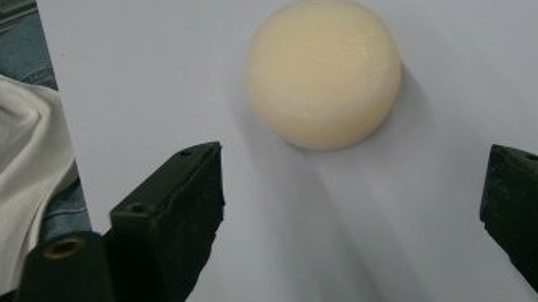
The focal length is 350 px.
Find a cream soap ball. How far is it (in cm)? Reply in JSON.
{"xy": [323, 62], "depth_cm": 13.6}
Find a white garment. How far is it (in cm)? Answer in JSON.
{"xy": [25, 152], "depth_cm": 25.1}
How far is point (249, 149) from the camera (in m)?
0.17
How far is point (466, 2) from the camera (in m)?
0.19
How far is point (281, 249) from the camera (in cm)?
14.9
